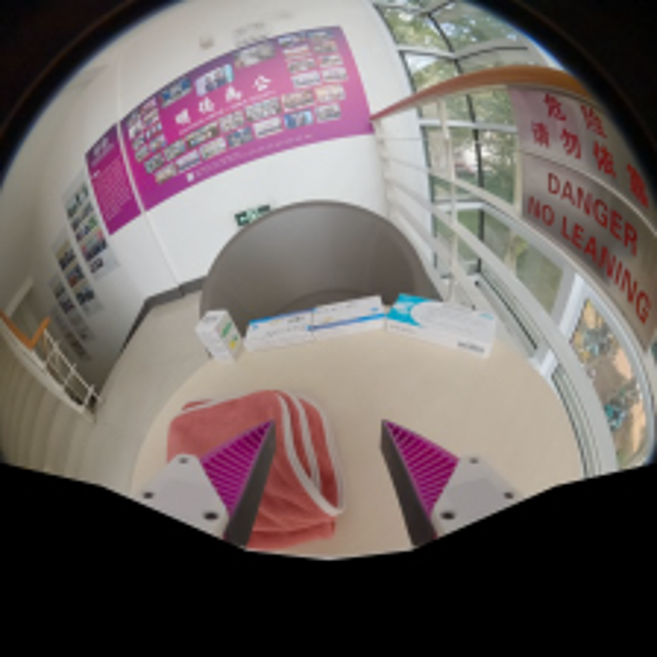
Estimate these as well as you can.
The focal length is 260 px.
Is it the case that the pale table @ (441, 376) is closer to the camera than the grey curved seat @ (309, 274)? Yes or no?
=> Yes.
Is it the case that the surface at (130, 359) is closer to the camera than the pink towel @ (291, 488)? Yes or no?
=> No.
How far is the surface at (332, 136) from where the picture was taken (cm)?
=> Roughly 155.2 cm.
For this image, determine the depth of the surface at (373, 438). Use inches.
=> Roughly 9.9 in.
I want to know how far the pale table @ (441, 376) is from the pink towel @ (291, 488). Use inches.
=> Roughly 8.4 in.
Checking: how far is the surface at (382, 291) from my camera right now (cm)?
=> Roughly 92.6 cm.
